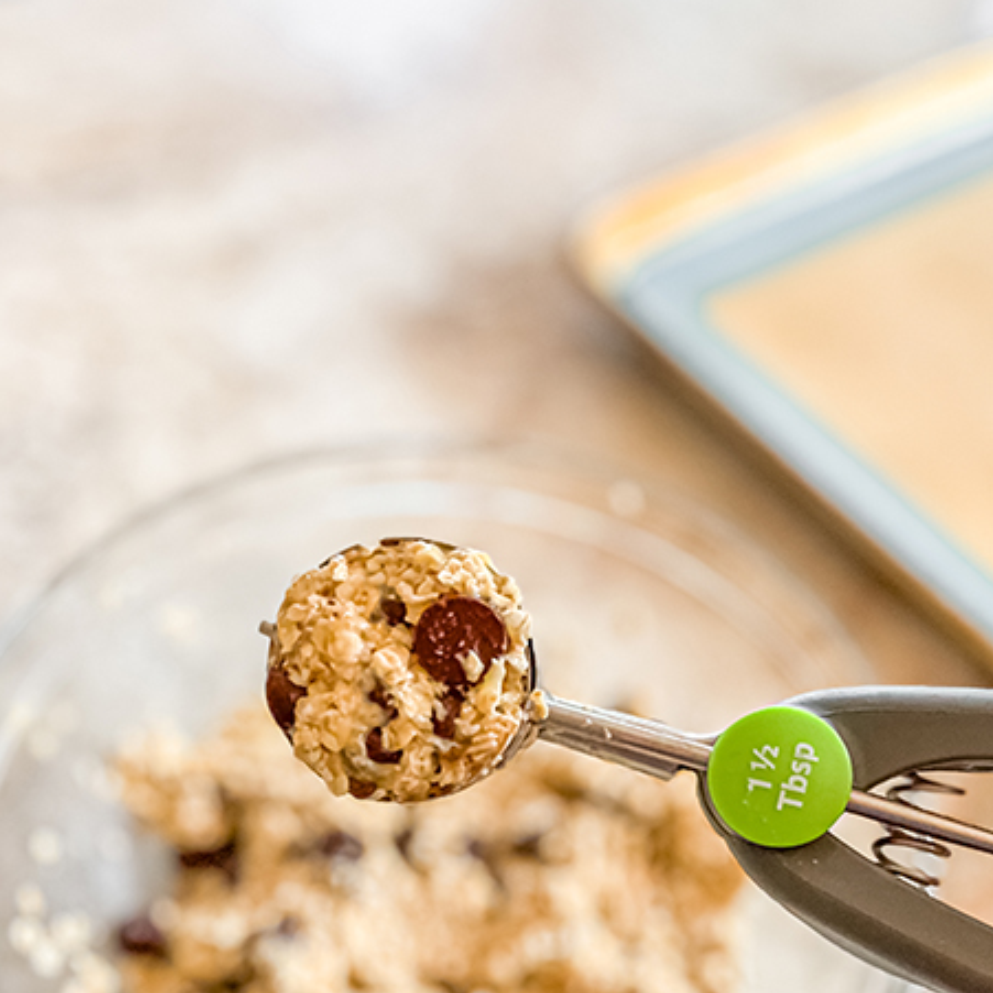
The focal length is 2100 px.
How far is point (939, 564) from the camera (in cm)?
45.7
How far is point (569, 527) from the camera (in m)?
0.470
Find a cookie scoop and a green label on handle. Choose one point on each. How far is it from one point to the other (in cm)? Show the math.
Cookie scoop: at (401, 670), depth ≈ 34.4 cm
Green label on handle: at (780, 776), depth ≈ 33.3 cm
Difference in the image plane ≈ 6.3 cm
Depth difference = 34.4 − 33.3 = 1.1 cm
Distance = √(difference in the image plane² + depth difference²) = √(6.3² + 1.1²) = 6.4 cm
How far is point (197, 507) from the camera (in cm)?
44.7
